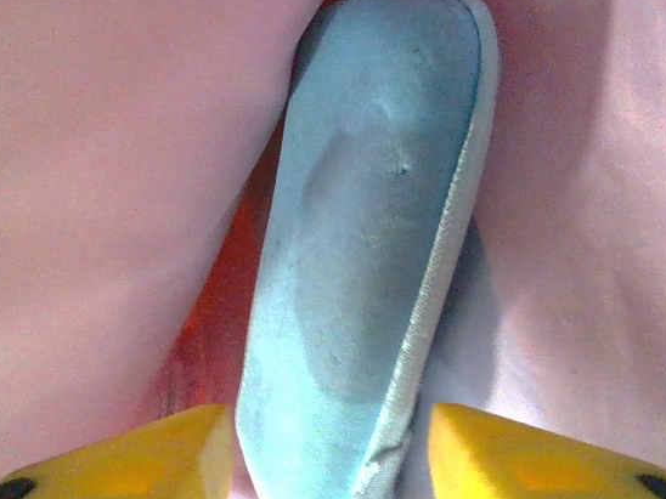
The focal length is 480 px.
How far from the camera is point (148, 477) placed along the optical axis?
7.0 cm

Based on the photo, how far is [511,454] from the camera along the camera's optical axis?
0.236ft

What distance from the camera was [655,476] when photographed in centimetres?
6.4

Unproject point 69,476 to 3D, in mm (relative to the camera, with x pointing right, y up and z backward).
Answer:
(-37, -32, -65)

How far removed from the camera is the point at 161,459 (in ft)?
0.23

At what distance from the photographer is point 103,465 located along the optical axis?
0.226ft

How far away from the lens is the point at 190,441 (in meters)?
0.08

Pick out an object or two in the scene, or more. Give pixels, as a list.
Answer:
- grey-blue pencil case [371,199]

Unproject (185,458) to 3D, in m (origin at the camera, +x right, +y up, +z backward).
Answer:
(-0.022, -0.031, -0.070)

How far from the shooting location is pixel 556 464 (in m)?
0.07

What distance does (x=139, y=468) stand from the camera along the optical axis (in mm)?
71

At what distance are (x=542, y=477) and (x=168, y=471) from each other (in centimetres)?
5.5
